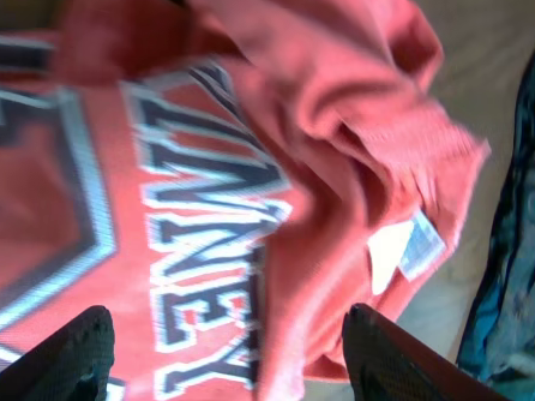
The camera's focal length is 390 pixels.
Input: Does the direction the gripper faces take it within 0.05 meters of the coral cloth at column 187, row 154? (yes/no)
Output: yes
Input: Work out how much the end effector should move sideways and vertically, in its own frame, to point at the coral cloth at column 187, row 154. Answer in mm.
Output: Move 11 millimeters left and 31 millimeters up.
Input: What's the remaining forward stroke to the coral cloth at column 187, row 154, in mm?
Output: Something like 35 millimeters.
